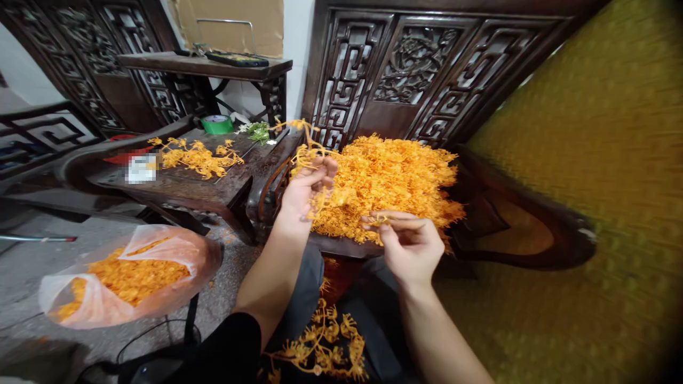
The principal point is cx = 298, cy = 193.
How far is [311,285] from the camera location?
347mm

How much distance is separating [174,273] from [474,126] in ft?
3.676

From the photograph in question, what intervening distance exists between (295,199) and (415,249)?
183 mm

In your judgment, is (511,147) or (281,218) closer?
(281,218)

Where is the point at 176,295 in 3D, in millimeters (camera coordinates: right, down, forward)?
(-365, 405, 499)

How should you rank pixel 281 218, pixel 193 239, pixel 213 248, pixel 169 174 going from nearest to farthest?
pixel 281 218, pixel 169 174, pixel 193 239, pixel 213 248

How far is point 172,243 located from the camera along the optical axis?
54.2cm

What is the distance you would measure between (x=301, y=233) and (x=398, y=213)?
6.01 inches

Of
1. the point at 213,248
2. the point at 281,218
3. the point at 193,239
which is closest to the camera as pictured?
the point at 281,218

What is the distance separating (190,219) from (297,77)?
32.03 inches

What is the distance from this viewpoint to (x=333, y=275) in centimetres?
55.9

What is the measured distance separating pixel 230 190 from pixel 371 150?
41.4cm

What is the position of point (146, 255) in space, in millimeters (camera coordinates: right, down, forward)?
(-463, 255, 510)

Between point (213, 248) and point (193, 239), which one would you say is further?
point (213, 248)

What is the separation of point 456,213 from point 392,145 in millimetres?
329

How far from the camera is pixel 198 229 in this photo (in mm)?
738

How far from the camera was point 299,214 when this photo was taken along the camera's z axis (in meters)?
0.259

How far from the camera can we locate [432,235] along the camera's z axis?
0.708 ft

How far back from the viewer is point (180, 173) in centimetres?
44.3

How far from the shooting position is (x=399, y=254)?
215 mm

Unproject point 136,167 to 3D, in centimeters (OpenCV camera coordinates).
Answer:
(-39.1, -7.7, 40.3)

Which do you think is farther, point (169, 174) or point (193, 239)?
point (193, 239)

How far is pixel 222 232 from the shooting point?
0.845 meters
